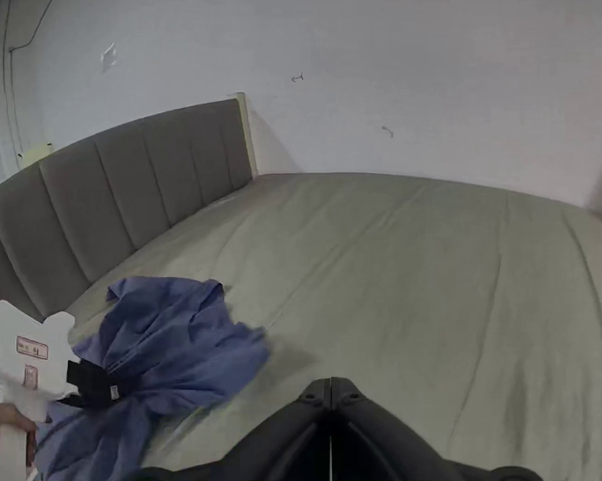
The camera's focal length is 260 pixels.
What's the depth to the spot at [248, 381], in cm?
about 27.3 centimetres
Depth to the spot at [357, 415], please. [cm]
about 7.0 centimetres
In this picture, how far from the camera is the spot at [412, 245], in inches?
about 18.7 inches
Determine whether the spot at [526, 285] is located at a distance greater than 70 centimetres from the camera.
no
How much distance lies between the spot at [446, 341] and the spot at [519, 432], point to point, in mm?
about 146 millimetres
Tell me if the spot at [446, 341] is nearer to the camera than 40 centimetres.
yes
